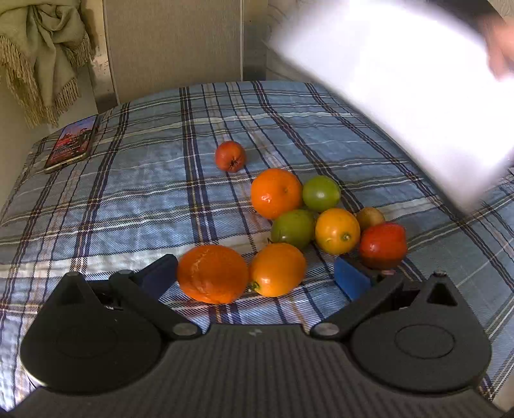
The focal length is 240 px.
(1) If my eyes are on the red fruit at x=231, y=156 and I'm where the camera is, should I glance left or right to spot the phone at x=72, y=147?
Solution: left
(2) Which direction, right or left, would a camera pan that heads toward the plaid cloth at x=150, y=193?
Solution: left
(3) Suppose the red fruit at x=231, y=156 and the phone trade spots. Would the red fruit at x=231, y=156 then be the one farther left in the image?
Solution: yes
